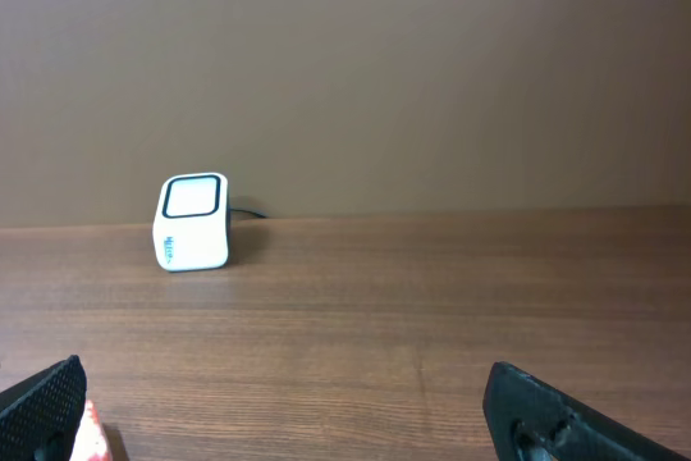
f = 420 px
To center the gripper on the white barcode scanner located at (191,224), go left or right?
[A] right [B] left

[B] left

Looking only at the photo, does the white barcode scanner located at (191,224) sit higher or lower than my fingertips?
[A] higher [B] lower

[A] higher

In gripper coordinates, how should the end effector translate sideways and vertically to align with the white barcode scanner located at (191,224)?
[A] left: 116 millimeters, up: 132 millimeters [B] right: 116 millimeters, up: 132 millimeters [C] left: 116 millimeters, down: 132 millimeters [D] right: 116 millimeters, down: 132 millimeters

[C] left: 116 millimeters, down: 132 millimeters

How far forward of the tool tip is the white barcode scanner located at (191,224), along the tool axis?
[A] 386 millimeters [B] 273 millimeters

[A] 386 millimeters

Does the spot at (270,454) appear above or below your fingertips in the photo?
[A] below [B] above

[A] below

